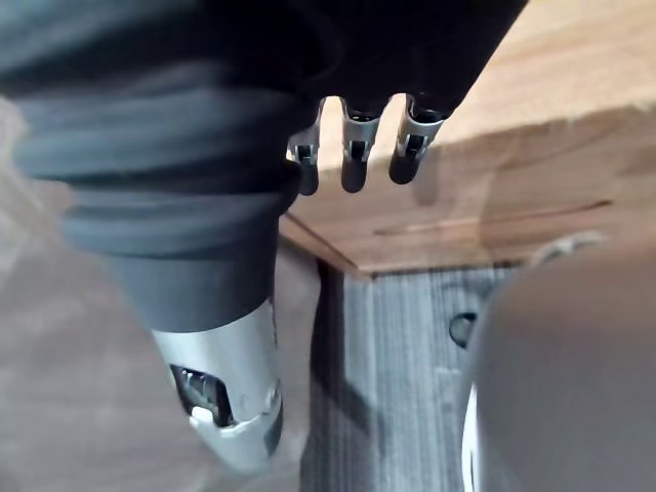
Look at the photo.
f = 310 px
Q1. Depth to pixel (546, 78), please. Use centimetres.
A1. 18.1 centimetres

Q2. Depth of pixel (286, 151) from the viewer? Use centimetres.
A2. 6.2 centimetres

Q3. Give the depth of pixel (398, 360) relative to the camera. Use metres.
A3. 0.599 metres

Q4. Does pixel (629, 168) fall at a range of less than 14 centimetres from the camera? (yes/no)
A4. No

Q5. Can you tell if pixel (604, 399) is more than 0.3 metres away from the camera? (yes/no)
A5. No

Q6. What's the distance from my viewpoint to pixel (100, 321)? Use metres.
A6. 0.245 metres

